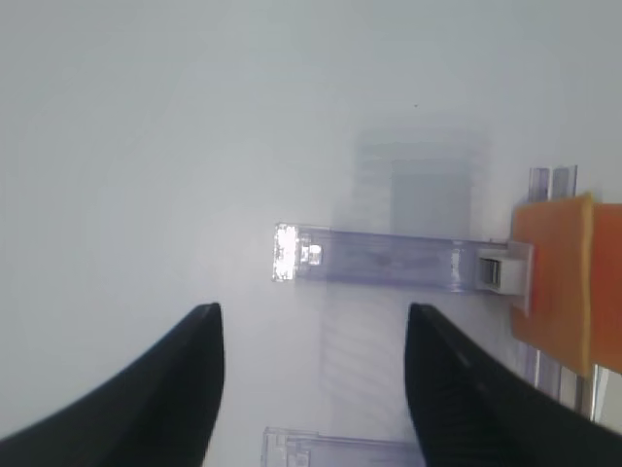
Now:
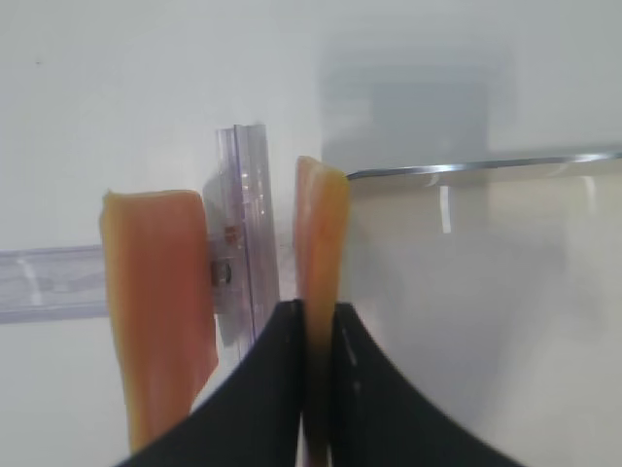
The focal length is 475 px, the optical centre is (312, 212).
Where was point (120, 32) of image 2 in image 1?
[478, 93]
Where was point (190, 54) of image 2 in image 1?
[523, 114]
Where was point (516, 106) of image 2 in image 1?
out of view
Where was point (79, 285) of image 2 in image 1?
[405, 262]
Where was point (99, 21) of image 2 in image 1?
[465, 84]
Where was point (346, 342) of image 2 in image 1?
on the gripper
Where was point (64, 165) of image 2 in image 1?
[416, 176]
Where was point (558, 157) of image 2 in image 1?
out of view
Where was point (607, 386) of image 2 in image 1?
out of view
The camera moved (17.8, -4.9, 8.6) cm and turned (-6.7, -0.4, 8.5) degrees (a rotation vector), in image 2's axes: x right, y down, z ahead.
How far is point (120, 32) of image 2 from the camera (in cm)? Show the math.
Match in image 1: (478, 93)
Lens distortion: small
With the camera's turn undone = (478, 93) rotated by (6.7, 0.4, -8.5) degrees = (464, 7)
Parallax in x = 464 − 120 = 344 px
Pixels from centre = 464 − 312 = 152 px
Depth = (focal length × move right − pixels from centre × move ahead) ÷ parallax = (475 × 17.8 − 152 × 8.6) ÷ 344 = (8455 − 1307.2) ÷ 344 = 7147.8 ÷ 344 = 20.8 cm
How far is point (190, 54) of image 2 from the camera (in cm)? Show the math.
Match in image 1: (523, 114)
Lens distortion: small
With the camera's turn undone = (523, 114) rotated by (6.7, 0.4, -8.5) degrees = (513, 22)
Parallax in x = 513 − 190 = 323 px
Pixels from centre = 513 − 312 = 201 px
Depth = (focal length × move right − pixels from centre × move ahead) ÷ parallax = (475 × 17.8 − 201 × 8.6) ÷ 323 = (8455 − 1728.6) ÷ 323 = 6726.4 ÷ 323 = 20.8 cm
